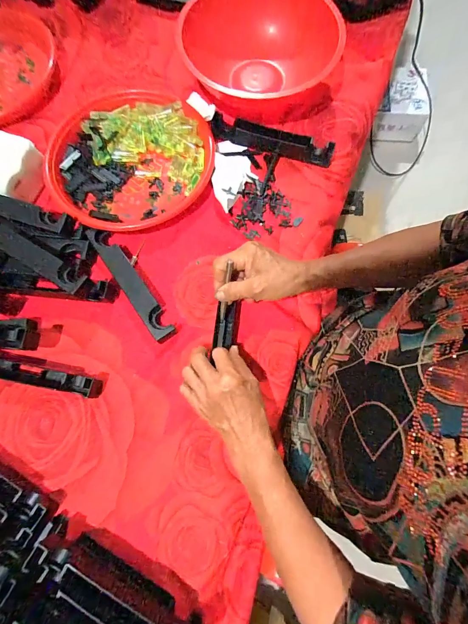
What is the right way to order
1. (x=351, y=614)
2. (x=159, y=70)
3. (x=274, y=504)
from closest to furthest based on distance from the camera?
(x=351, y=614) < (x=274, y=504) < (x=159, y=70)

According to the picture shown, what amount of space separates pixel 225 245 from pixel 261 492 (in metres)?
0.316

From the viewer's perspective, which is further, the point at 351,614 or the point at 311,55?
the point at 311,55

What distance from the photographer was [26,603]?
287 mm

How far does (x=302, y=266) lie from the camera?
34.3 centimetres

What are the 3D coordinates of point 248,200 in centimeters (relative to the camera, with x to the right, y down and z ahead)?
(2.3, -17.1, 46.1)

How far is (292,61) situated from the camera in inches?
21.88

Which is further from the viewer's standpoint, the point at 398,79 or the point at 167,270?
the point at 398,79

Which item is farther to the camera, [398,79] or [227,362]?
[398,79]

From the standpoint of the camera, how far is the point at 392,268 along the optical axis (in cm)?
34.3

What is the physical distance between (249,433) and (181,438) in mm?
107

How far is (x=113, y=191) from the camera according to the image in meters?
0.466

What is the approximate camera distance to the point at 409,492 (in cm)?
18.5

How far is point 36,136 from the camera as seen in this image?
0.514m

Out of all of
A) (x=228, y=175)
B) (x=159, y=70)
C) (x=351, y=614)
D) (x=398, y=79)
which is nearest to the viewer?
(x=351, y=614)

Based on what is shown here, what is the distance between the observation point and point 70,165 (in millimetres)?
467

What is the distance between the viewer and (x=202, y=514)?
34.9 cm

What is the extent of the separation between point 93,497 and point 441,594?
0.335 m

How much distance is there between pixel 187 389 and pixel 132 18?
2.293 ft

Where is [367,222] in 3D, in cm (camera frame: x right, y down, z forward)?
(54.3, -36.4, 121.1)

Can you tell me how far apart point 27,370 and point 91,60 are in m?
0.556

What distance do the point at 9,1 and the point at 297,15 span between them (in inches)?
21.93

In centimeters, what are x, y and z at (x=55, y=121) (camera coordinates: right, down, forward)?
(-31.1, -33.2, 52.0)
